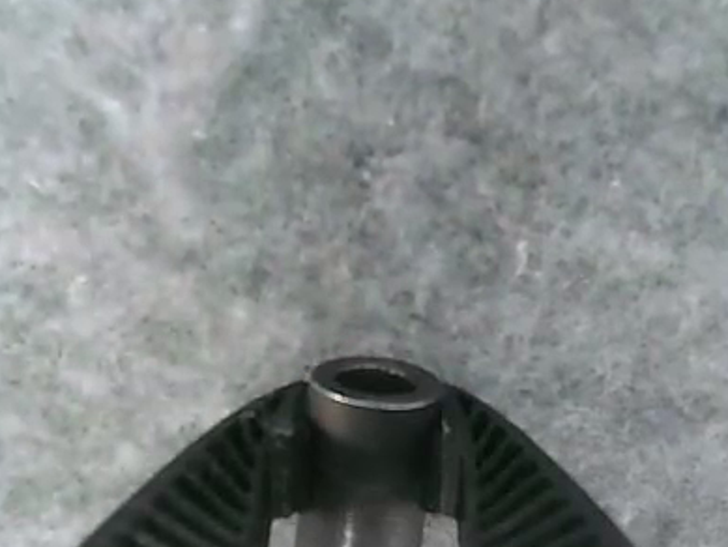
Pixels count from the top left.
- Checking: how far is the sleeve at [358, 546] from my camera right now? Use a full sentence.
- The sleeve at [358, 546] is at a depth of 114 mm.
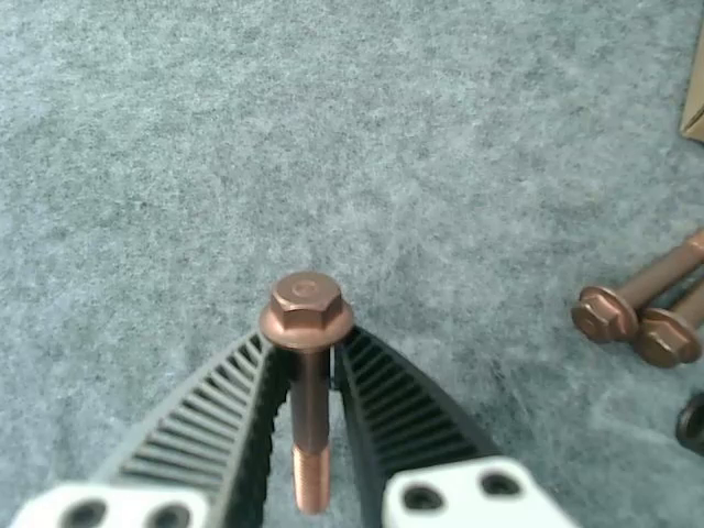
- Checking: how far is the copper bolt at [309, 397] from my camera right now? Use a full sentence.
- The copper bolt at [309, 397] is at a depth of 116 mm.
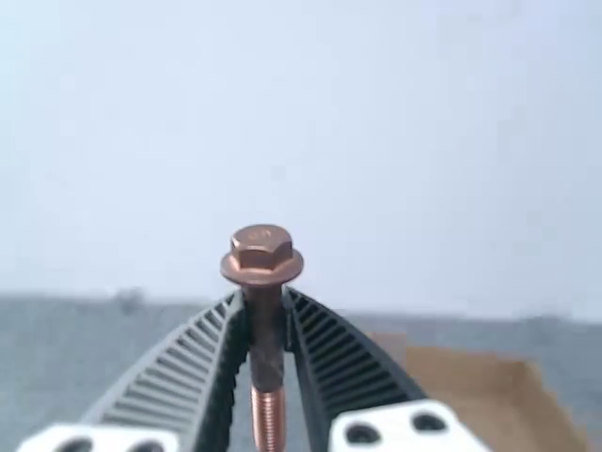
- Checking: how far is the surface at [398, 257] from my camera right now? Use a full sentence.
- The surface at [398, 257] is at a depth of 501 mm.
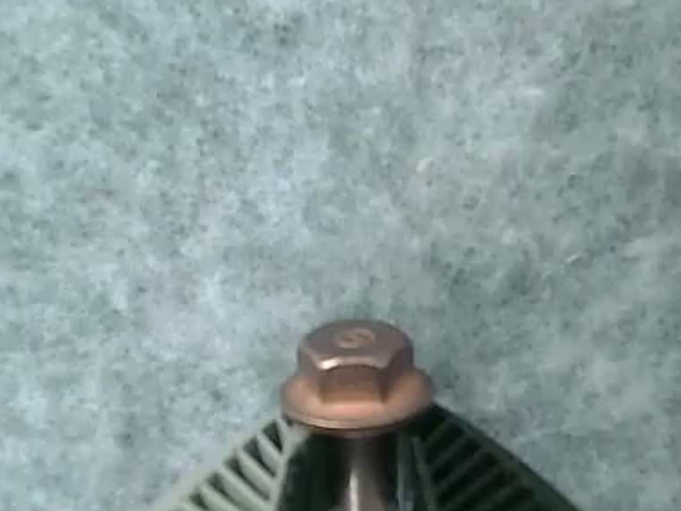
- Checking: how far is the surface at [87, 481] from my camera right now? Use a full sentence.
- The surface at [87, 481] is at a depth of 135 mm.
